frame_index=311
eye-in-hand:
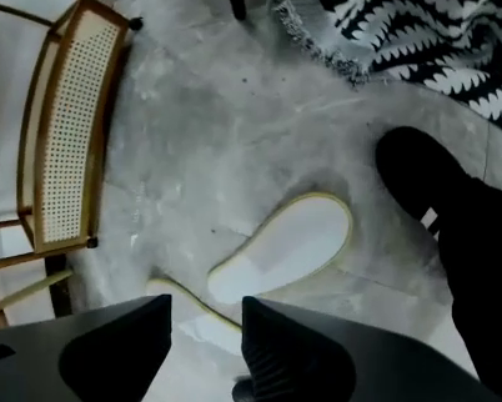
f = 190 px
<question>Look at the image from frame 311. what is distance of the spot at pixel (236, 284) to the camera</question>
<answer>0.311m</answer>
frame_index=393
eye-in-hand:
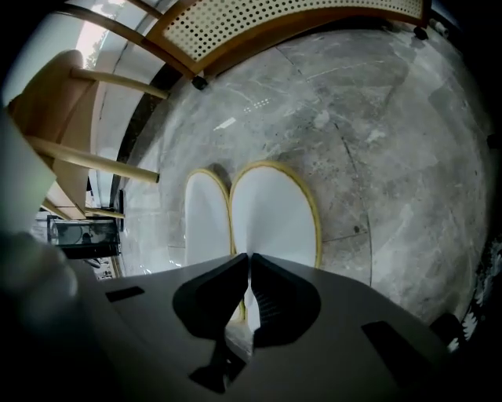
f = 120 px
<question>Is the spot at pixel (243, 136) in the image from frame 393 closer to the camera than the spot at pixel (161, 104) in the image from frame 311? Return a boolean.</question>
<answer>True</answer>
